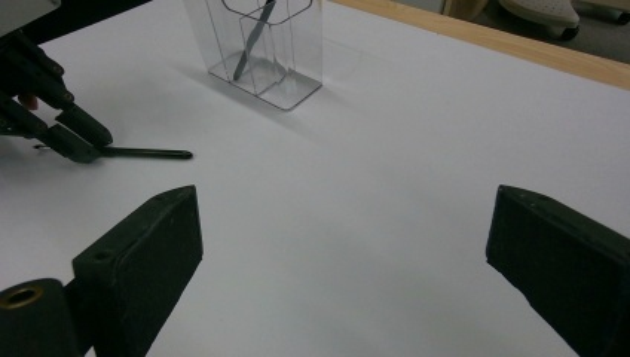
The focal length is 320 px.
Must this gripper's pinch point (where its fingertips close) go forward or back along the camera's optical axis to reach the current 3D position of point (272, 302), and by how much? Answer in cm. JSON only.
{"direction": "forward", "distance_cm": 8.4}

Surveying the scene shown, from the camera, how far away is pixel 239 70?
31.6 centimetres

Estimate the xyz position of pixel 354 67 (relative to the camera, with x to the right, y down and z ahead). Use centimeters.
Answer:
(4.5, -12.3, 35.6)

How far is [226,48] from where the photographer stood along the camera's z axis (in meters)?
0.305

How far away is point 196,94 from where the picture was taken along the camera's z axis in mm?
337

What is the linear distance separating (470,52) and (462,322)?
304 millimetres

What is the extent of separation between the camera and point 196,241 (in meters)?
0.090

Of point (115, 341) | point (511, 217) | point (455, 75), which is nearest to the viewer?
point (115, 341)

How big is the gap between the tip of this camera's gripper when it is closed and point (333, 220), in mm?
122

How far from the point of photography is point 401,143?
0.279 metres

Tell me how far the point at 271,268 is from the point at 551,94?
313 mm

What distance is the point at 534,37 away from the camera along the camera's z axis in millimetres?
1477

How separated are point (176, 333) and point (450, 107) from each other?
0.950 ft

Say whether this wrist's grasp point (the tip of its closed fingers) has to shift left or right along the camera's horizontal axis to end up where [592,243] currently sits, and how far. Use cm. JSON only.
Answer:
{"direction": "right", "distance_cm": 4.8}

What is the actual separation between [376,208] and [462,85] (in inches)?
7.19

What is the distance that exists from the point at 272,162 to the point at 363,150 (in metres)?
0.077

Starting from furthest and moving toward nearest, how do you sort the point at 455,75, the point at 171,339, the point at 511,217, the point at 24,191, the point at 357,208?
the point at 455,75, the point at 24,191, the point at 357,208, the point at 171,339, the point at 511,217

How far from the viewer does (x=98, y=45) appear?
41.6 centimetres

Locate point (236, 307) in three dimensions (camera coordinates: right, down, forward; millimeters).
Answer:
(-47, 78, 195)

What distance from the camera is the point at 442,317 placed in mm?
187

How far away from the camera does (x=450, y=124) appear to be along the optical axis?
0.957 feet

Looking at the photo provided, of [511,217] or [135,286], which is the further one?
[511,217]

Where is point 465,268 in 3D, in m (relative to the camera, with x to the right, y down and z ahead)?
(0.097, 0.057, 0.205)

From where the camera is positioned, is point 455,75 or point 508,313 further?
point 455,75

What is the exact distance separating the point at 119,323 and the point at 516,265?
0.095 metres

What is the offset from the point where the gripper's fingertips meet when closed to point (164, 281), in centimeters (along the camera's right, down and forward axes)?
(-4.3, 1.5, -3.9)

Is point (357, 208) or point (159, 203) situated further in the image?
point (357, 208)
